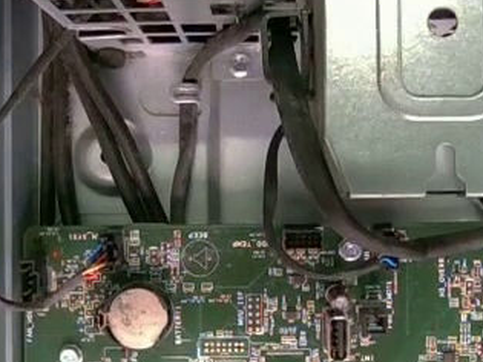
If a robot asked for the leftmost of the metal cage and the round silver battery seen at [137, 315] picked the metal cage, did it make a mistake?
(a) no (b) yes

b

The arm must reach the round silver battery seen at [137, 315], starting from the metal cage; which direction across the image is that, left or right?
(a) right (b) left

b

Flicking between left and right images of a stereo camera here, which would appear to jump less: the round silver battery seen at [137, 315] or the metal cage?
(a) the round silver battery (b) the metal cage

a

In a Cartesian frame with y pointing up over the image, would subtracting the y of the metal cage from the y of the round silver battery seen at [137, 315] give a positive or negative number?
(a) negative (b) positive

a

